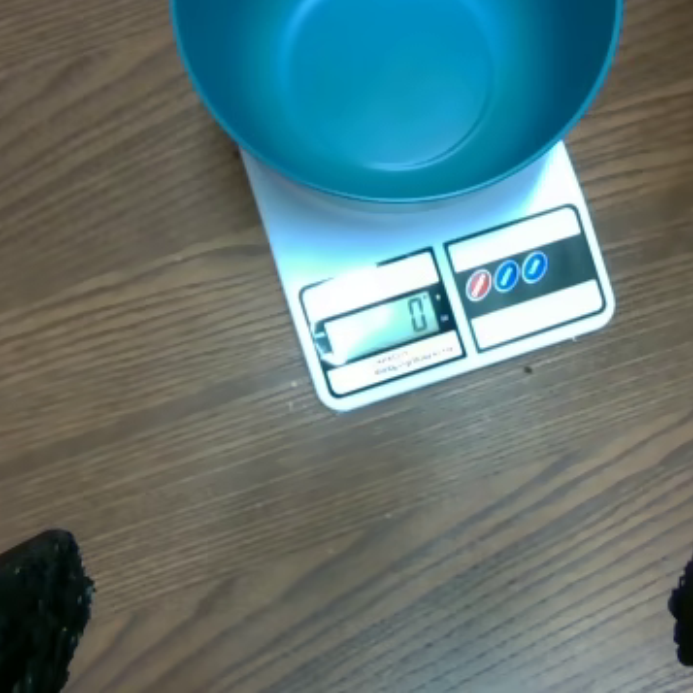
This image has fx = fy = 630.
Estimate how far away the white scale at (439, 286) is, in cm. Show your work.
Actual size ≈ 15.1 cm
Edge pixels: (284, 287), (583, 196)
Size in the image = √((583 - 284)² + (287 - 196)²) = 313 px
Depth = focal length · actual size / size in the image = 630 · 15.1 / 313 = 30.4 cm
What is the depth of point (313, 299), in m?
0.300
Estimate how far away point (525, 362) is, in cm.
32.0
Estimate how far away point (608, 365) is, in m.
0.320
